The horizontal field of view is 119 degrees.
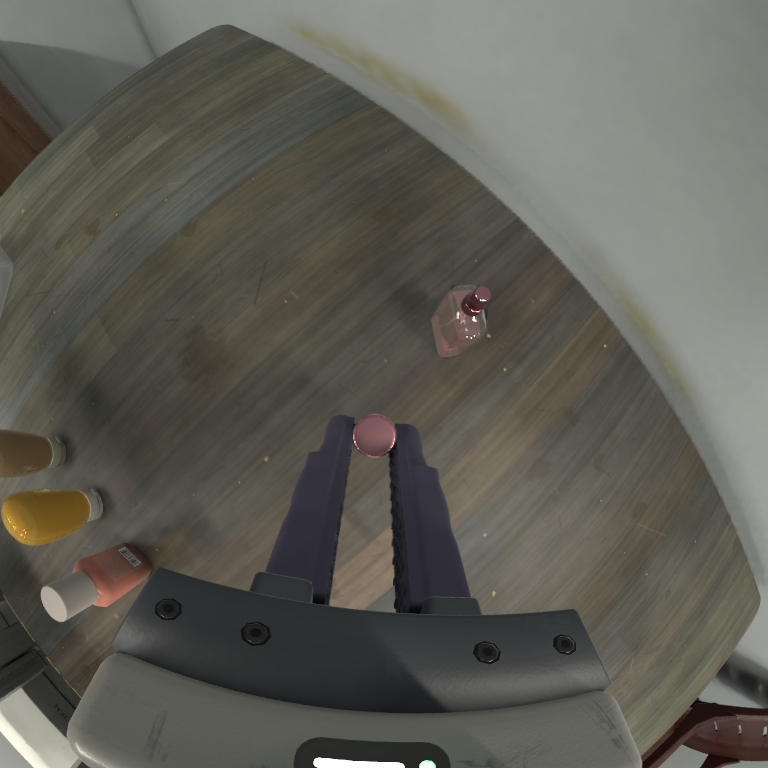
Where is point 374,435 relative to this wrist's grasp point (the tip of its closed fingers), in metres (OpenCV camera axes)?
(0.001, -0.003, -0.020)

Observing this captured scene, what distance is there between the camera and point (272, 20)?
353 mm

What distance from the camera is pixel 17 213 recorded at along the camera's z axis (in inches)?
10.86

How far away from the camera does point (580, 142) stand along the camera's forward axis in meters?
0.228

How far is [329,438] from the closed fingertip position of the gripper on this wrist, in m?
0.031

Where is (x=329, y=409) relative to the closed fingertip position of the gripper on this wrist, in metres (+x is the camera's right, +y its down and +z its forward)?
(-0.035, -0.005, 0.108)

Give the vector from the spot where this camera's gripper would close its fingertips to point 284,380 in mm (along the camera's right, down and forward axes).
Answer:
(-70, -26, 108)

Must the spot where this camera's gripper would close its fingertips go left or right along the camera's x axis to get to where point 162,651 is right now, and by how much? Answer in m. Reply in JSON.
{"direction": "left", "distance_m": 0.027}

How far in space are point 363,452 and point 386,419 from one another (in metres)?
0.016

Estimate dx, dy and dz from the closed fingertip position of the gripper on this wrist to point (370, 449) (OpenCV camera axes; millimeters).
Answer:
(0, 2, -21)

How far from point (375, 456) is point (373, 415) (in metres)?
0.016

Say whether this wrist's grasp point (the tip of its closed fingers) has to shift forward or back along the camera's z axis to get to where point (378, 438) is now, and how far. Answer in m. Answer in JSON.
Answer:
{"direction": "back", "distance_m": 0.020}

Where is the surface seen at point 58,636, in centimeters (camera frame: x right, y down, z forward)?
(-35.2, 27.3, 22.1)

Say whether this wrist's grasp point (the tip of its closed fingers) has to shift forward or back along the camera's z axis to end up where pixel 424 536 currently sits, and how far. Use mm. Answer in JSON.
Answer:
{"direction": "back", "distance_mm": 76}

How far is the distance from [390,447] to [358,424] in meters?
0.016

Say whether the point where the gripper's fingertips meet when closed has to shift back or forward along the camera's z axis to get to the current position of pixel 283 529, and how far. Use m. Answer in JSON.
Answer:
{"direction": "back", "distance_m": 0.081}

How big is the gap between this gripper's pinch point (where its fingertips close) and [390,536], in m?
0.135

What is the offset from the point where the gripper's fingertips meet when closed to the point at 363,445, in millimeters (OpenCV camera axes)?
(-3, 1, -21)

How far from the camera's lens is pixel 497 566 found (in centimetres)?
26.7

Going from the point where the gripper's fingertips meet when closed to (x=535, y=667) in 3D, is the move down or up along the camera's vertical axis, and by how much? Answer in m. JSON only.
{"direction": "down", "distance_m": 0.022}
